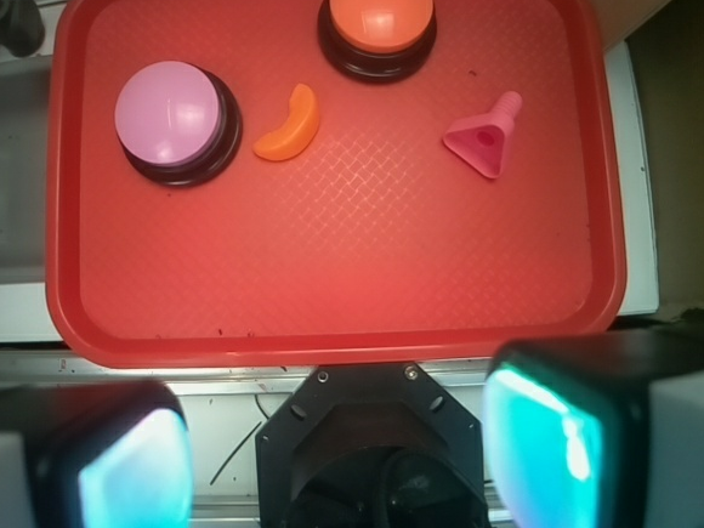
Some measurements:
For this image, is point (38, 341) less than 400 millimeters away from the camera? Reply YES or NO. YES
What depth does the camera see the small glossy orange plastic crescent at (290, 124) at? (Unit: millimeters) 278 millimeters
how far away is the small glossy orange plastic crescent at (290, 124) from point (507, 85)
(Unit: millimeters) 168 millimeters
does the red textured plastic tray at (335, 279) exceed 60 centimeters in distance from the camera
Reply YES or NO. NO
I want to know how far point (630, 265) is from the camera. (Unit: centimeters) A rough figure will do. 30 centimeters
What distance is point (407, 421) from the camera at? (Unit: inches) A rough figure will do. 9 inches
